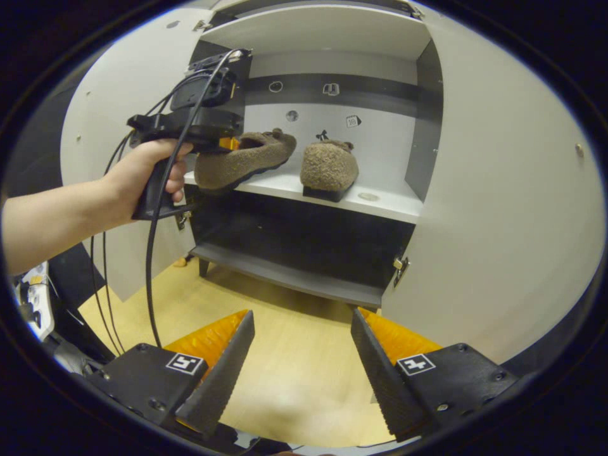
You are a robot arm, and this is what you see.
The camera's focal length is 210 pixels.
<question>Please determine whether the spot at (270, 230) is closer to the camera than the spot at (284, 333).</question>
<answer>No</answer>
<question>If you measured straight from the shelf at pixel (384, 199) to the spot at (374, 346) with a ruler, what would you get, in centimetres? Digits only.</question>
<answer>26.5</answer>
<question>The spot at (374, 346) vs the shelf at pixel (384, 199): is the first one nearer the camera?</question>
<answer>Yes</answer>
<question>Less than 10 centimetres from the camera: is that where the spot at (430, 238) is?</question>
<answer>No</answer>
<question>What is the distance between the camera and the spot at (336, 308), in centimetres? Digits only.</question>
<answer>45.0</answer>
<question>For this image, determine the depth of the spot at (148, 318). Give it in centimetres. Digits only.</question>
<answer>33.5</answer>
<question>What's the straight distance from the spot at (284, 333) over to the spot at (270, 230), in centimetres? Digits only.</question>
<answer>30.6</answer>
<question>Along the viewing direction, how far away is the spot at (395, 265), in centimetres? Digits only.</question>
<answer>28.9</answer>
